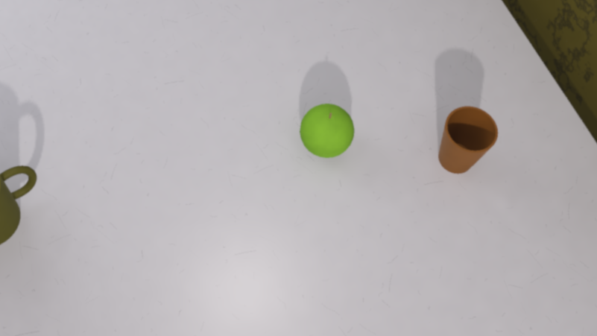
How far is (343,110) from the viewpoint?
100.3 cm

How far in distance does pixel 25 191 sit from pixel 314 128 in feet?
1.217

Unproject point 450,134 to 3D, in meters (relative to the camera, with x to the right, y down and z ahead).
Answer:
(0.208, -0.046, 1.035)

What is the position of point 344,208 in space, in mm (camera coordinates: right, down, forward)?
(61, 53, 1003)

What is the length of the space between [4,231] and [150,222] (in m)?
0.174

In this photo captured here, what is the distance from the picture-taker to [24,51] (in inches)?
42.43

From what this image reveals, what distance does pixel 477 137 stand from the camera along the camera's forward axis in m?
1.027

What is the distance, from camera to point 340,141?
98.8cm

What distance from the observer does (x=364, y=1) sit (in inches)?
45.90

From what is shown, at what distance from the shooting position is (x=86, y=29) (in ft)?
3.618

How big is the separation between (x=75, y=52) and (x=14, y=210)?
0.263 meters

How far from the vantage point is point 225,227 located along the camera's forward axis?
0.978 meters

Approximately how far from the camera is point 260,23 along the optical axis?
3.713ft

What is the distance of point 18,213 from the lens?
0.954 meters

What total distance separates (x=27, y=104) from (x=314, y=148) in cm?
39.7

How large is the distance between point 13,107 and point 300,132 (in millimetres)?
392

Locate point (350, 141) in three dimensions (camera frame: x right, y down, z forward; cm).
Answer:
(6.9, -3.6, 100.3)

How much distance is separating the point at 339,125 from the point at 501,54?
31.9 cm
